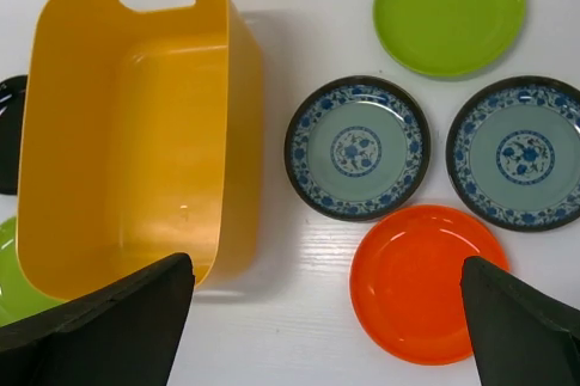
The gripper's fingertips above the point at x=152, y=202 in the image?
No.
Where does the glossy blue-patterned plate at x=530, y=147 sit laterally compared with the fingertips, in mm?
right 186
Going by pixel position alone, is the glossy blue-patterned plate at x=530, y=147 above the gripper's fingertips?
Yes.
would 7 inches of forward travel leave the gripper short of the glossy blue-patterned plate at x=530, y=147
Yes.
